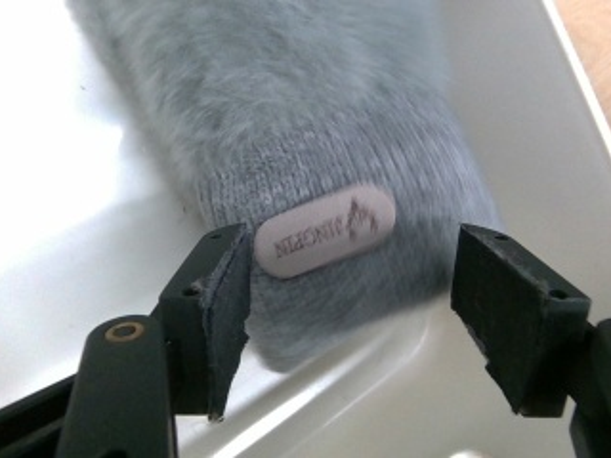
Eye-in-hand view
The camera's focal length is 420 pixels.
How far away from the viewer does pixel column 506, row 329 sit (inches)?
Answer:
About 3.0 in from the camera.
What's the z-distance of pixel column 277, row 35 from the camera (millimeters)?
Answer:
The camera is 112 mm from pixel column 277, row 35.
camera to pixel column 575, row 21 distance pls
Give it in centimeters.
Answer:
30.3 cm from the camera.
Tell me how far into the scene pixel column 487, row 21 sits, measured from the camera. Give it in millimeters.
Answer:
That's 134 mm.
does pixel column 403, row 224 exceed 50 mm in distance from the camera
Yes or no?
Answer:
yes
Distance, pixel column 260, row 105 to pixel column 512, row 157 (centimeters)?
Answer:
Straight line: 8.8 cm.
